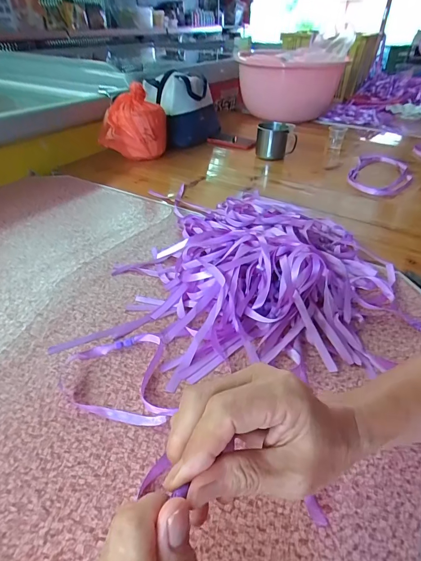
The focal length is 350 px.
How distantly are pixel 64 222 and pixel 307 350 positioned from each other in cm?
46.6

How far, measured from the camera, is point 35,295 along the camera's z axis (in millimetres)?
457

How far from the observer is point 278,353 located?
0.380 meters

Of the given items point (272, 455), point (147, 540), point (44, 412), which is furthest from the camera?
point (44, 412)

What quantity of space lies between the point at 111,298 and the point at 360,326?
1.035 ft

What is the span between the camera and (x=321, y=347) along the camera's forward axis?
0.379m

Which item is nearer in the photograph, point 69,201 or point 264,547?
point 264,547

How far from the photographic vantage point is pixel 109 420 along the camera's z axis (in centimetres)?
32.0

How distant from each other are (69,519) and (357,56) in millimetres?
1308

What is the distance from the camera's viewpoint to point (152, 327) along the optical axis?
0.418 m

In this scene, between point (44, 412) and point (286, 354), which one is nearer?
point (44, 412)

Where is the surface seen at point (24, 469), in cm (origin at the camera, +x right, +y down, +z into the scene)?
(-15.3, 15.6, 28.4)

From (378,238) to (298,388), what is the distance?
1.531 ft

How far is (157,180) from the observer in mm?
780

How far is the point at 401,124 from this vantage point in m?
1.110

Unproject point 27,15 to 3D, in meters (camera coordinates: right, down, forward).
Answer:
(-1.153, -1.675, 2.184)

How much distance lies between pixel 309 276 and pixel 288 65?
35.01 inches

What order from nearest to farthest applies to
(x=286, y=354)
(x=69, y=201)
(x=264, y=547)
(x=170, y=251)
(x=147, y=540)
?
(x=147, y=540)
(x=264, y=547)
(x=286, y=354)
(x=170, y=251)
(x=69, y=201)

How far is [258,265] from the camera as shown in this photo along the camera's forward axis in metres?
0.439

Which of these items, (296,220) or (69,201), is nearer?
(296,220)

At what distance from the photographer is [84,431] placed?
312 millimetres

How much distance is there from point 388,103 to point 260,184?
2.579 ft

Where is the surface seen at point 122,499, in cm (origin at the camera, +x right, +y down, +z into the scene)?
(-6.8, 17.0, 26.9)
